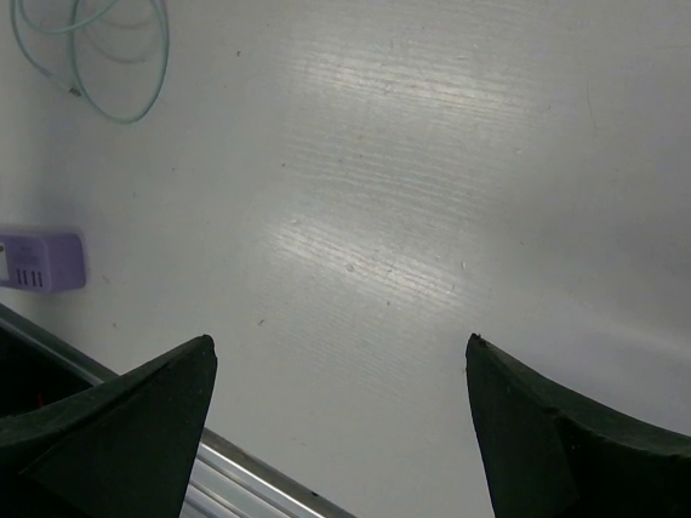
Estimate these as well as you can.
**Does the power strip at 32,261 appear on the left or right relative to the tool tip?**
left

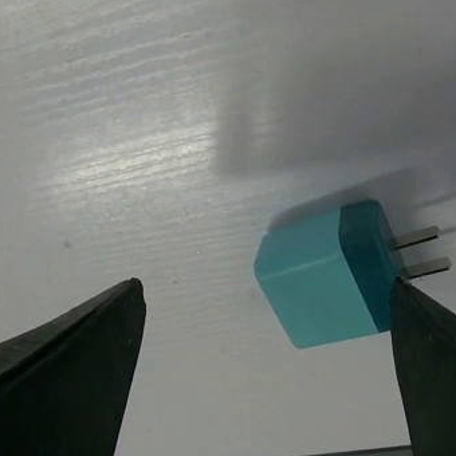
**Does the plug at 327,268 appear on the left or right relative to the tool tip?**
right

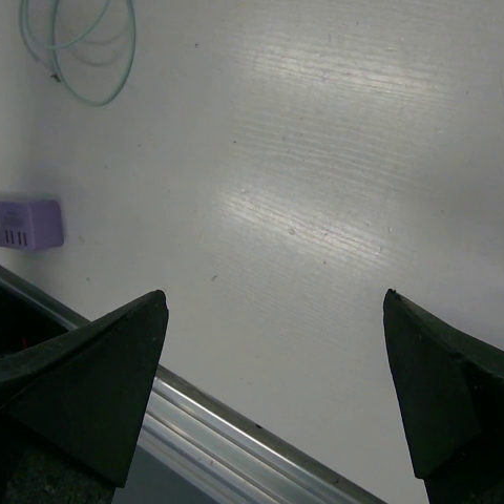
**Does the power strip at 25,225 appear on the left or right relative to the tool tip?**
left

